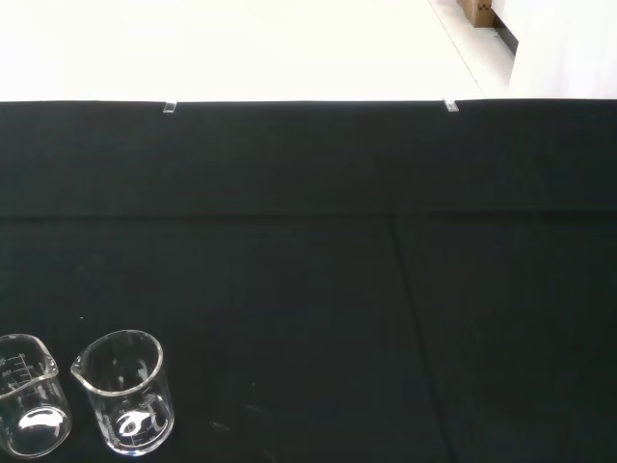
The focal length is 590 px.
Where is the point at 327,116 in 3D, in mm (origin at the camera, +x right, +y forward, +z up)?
(28, 1006, 199)

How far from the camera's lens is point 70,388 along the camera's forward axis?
58.3 centimetres

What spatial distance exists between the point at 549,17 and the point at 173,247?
4.155 ft

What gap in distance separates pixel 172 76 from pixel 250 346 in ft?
5.398

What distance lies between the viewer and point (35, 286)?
687 mm

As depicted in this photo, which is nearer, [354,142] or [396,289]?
[396,289]

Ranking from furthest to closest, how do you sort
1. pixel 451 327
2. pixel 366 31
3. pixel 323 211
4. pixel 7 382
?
pixel 366 31 → pixel 323 211 → pixel 451 327 → pixel 7 382

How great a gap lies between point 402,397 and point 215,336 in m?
0.206

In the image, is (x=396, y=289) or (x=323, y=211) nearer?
(x=396, y=289)

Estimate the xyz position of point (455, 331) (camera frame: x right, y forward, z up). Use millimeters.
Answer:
(158, 646, -108)

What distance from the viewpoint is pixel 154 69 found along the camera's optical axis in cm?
208.7

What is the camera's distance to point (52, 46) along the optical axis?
83.38 inches

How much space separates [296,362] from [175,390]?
123 millimetres

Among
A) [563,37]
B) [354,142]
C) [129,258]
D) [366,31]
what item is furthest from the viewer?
[366,31]

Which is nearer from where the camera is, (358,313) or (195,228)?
(358,313)

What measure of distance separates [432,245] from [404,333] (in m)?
0.155

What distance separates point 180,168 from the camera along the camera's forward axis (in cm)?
87.7

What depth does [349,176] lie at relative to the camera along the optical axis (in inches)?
34.22

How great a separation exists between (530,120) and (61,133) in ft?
2.530

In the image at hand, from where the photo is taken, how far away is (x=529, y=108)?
1.036 metres

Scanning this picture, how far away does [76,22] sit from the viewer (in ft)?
7.533

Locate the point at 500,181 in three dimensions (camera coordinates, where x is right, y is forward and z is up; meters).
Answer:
(0.277, 0.865, 0.075)

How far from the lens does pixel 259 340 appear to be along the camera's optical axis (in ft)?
2.067
